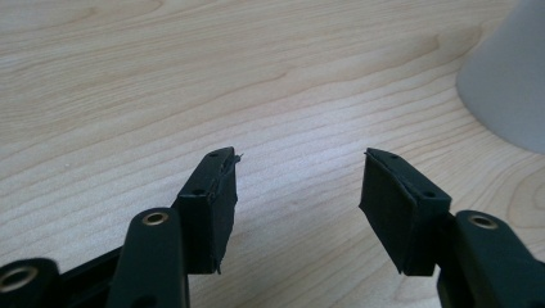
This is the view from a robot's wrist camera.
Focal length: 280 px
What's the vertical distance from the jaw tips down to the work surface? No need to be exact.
2 centimetres
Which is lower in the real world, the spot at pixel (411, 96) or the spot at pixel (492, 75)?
the spot at pixel (411, 96)
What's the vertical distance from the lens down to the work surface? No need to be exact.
12 centimetres
